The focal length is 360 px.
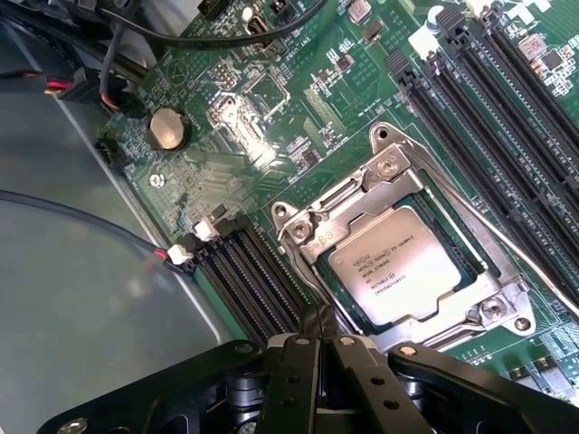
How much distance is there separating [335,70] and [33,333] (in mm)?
148

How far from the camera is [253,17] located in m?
0.141

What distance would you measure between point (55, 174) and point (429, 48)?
0.164m

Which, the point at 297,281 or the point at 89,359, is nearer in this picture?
the point at 89,359

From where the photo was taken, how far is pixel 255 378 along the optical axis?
0.099 meters

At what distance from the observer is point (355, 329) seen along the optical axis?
0.161 meters

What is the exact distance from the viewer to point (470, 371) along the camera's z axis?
0.092 meters

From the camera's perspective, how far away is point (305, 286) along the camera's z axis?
0.551 ft

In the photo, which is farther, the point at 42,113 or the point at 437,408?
the point at 42,113

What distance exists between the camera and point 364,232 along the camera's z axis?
148 mm

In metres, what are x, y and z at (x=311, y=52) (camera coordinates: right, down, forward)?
(0.010, -0.071, 0.150)

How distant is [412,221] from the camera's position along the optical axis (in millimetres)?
141

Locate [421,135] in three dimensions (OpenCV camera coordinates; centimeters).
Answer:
(5.2, -3.4, 14.1)

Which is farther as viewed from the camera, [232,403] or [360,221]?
[360,221]

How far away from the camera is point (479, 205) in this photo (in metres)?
0.136

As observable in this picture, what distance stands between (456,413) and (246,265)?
11.0cm

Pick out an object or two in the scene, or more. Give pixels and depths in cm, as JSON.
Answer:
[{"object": "coin battery", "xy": [169, 127], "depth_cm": 17.3}, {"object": "cpu", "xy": [391, 267], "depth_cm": 14.7}]

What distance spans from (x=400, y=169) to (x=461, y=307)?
0.060 metres
